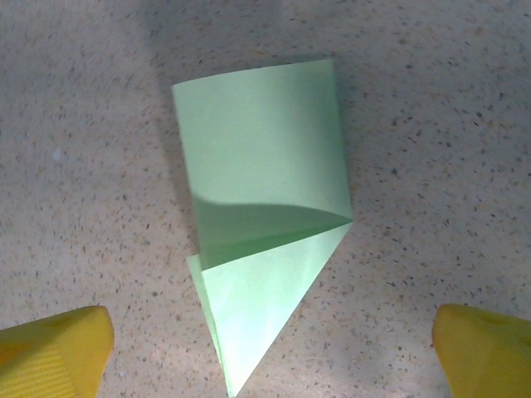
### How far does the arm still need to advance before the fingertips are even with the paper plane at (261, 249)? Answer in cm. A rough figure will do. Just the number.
9

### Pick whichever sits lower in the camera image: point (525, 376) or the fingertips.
point (525, 376)

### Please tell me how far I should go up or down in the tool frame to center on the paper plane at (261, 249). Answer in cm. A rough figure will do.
4 down

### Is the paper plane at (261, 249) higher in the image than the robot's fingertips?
yes

